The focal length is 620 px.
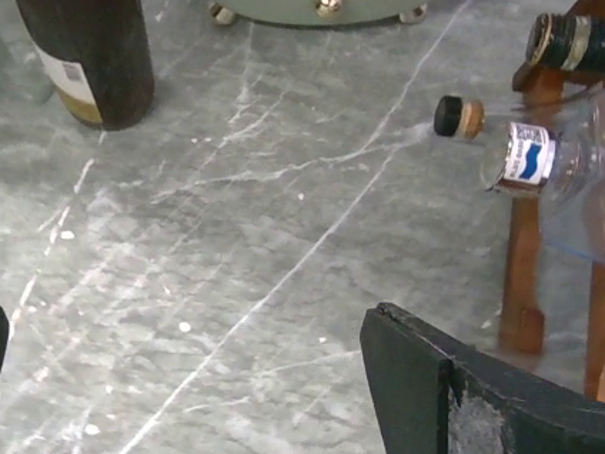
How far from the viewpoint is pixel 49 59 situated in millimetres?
380

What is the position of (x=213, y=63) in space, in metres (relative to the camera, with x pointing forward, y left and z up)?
(0.502, 0.074, 0.133)

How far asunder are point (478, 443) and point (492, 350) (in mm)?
388

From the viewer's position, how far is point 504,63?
0.53 m

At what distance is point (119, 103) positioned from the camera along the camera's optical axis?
43.6 centimetres

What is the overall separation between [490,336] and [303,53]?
0.856 feet

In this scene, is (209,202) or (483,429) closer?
(483,429)

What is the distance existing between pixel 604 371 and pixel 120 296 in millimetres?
300

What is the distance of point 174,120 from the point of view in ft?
1.58

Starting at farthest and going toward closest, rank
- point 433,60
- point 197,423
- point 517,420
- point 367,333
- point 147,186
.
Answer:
point 433,60, point 147,186, point 197,423, point 367,333, point 517,420

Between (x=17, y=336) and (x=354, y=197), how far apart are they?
0.27 meters

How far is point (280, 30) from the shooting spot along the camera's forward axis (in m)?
0.52

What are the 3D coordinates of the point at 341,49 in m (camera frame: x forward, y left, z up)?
(0.520, -0.030, 0.145)

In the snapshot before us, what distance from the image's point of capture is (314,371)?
1.437ft

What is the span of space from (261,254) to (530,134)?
21.6cm

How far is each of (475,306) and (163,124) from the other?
0.27m

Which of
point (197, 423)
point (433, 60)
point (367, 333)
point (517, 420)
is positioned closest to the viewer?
point (517, 420)

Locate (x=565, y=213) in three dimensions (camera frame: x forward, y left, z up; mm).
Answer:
(309, -120, 6)

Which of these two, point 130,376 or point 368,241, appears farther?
point 368,241

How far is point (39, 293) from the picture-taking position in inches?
16.86

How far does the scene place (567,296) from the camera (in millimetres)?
479

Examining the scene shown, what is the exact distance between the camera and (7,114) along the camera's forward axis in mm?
466

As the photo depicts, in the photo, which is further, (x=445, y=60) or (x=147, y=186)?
(x=445, y=60)
